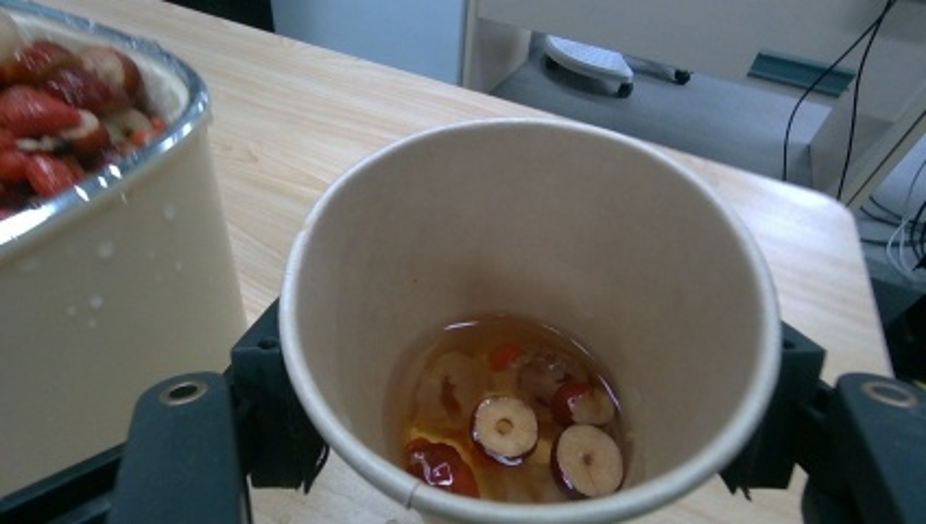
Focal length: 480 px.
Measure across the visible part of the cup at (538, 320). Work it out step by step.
Actual size ≈ 7.1 cm
Edge pixels: (280, 320), (778, 320)
Size in the image = 778 - 280 = 498 px
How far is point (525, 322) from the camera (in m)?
0.143
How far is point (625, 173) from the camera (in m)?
0.094
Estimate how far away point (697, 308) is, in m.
0.085
